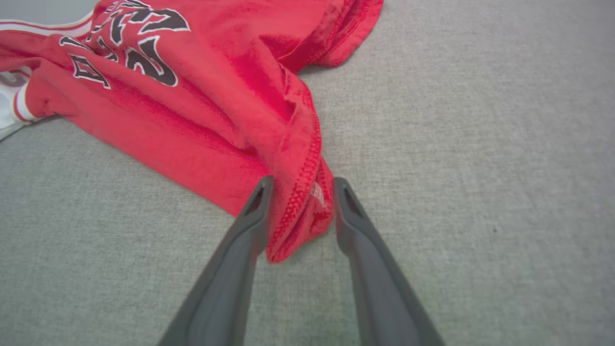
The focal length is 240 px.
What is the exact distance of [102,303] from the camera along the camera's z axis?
0.372 feet

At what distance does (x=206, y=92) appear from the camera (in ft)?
0.484

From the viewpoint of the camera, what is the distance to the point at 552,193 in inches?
4.17

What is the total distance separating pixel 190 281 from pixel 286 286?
47mm

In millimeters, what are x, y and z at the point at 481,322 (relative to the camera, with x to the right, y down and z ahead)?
(70, 61, 89)

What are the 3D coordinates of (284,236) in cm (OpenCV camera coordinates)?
(-0.9, 3.0, 10.5)

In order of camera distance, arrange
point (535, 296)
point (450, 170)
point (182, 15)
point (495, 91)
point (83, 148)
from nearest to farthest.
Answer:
1. point (535, 296)
2. point (450, 170)
3. point (495, 91)
4. point (83, 148)
5. point (182, 15)

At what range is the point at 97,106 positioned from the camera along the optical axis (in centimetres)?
17.5

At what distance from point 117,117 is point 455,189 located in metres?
0.226

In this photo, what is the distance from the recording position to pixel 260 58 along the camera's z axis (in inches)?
6.10

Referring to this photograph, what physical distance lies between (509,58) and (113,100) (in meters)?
0.296

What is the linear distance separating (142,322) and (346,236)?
10.6cm

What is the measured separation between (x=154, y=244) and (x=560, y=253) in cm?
19.2

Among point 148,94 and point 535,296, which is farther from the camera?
point 148,94

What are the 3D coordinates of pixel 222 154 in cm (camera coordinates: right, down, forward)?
(-5.1, -0.9, 14.4)

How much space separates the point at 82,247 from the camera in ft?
0.421

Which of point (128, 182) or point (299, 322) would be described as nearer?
point (299, 322)

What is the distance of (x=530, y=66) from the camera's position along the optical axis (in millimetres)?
149

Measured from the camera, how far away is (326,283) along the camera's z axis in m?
0.105

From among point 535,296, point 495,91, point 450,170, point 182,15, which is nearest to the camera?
point 535,296

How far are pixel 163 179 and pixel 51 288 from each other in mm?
84

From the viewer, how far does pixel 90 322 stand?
111mm

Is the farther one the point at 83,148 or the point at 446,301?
the point at 83,148
